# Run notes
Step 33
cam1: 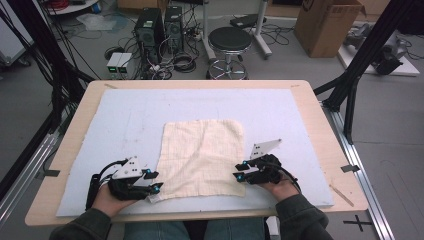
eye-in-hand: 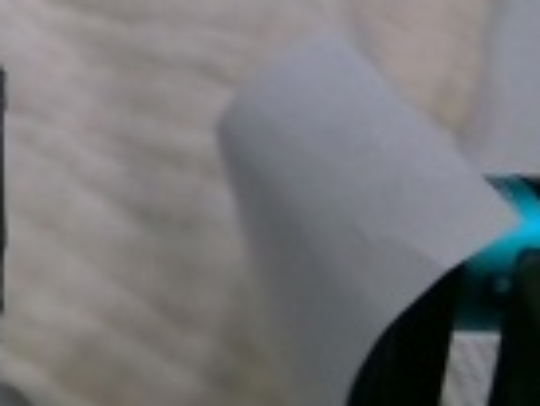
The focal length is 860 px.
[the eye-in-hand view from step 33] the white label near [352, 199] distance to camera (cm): 8.8
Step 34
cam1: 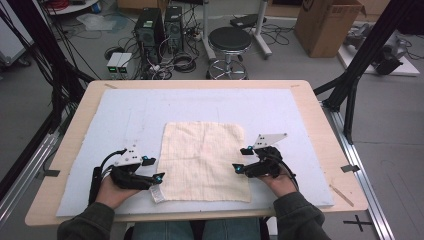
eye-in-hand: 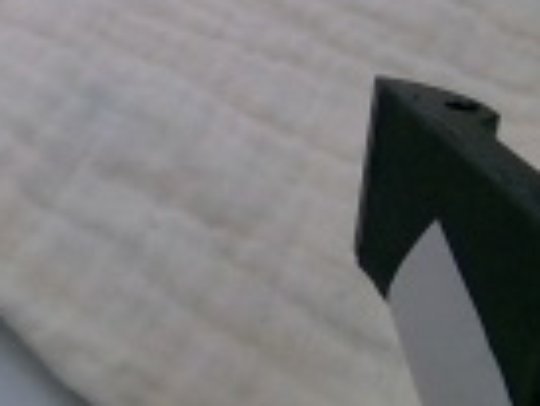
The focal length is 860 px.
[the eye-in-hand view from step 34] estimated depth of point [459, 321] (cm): 9.1
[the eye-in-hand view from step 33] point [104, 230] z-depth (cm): 13.8
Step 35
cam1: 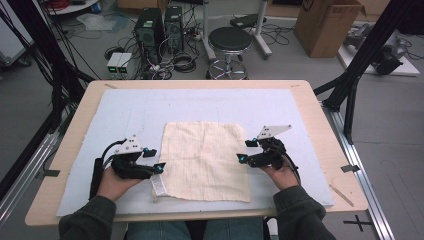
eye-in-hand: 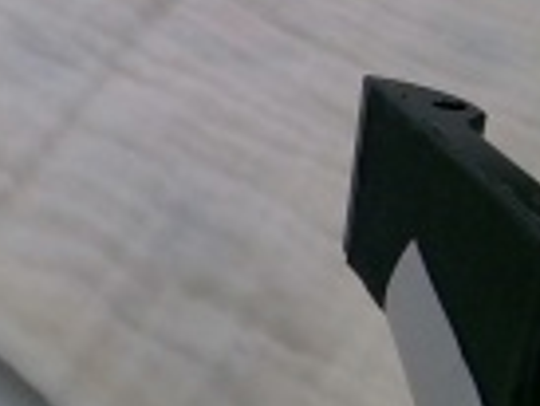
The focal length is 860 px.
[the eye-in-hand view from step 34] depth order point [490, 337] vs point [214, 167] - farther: point [214, 167]
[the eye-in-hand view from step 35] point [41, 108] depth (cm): 17.1
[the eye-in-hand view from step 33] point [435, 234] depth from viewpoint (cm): 8.4
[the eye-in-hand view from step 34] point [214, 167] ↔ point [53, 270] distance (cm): 3.6
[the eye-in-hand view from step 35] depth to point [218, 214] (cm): 17.1
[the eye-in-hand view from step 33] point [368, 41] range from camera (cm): 16.8
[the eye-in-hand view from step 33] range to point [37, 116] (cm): 14.4
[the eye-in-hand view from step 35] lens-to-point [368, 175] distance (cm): 11.1
